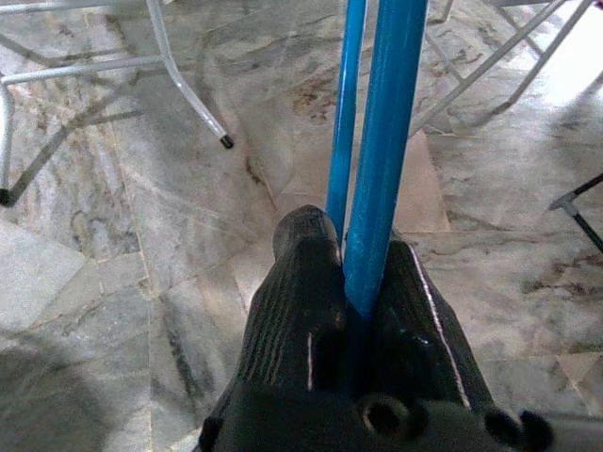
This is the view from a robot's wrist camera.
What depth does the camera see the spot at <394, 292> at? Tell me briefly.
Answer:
That's 6.2 centimeters.
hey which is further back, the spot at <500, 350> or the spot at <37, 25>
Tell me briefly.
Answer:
The spot at <37, 25> is further.
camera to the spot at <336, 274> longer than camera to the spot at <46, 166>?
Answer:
Nope
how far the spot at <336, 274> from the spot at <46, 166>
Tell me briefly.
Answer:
Somewhere around 95.3 centimeters.
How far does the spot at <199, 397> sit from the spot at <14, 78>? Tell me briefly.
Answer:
The distance is about 70.8 centimeters.
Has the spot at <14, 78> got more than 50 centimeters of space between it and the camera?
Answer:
Yep
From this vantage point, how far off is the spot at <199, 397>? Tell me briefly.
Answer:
Maybe 68.8 centimeters.
